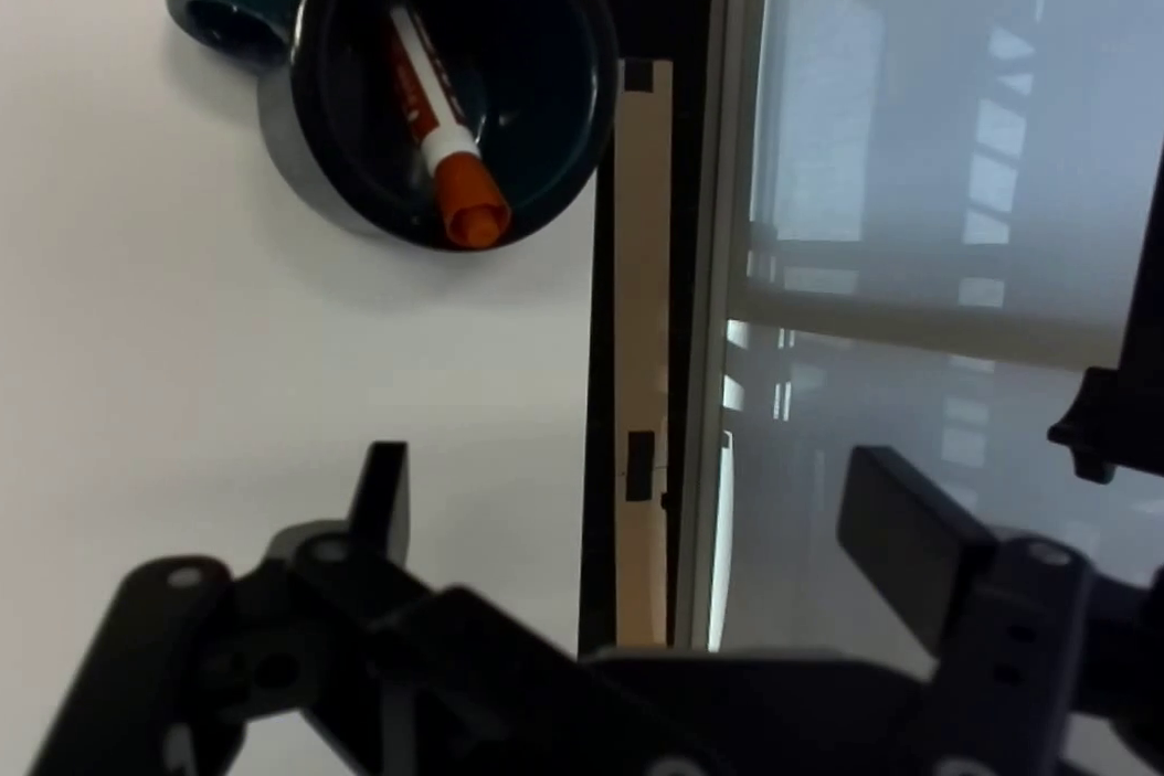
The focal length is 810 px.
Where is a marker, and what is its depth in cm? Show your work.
Location: (476, 211)
Edge pixels: (415, 139), (463, 116)
Apparent size = √((463 - 415)² + (139 - 116)²) = 53 px
Actual size ≈ 1.6 cm
Depth = focal length · actual size / apparent size = 810 · 1.6 / 53 = 24.5 cm
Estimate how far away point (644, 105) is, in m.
1.155
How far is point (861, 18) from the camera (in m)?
1.040
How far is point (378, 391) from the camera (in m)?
0.334
